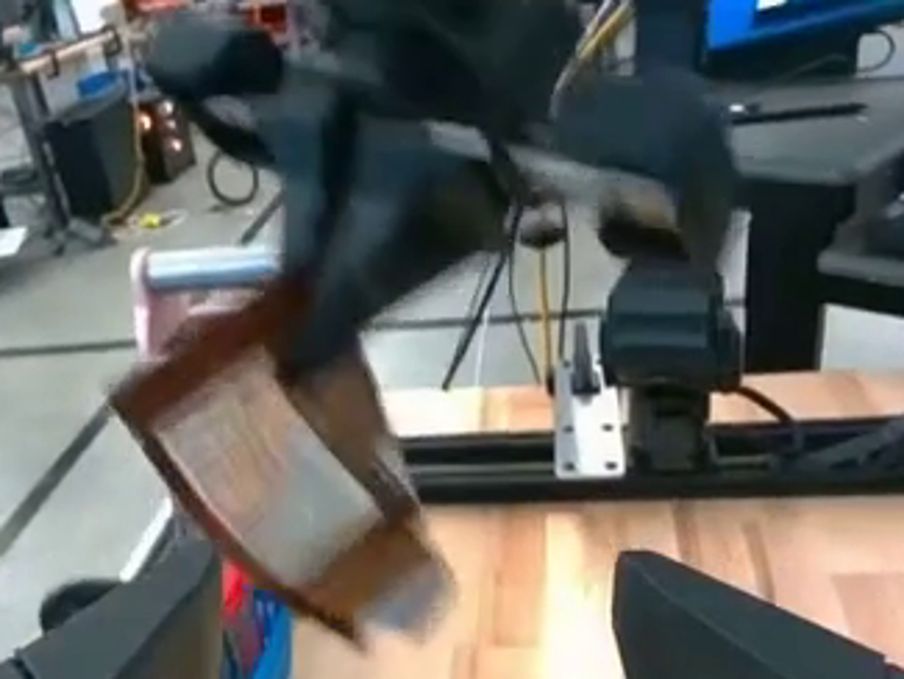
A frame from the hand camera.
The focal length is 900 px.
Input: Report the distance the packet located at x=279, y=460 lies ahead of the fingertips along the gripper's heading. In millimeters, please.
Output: 149mm
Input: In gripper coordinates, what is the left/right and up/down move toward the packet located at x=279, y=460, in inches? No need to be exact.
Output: 1in to the left, 2in down
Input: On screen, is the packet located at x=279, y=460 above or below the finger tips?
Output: above
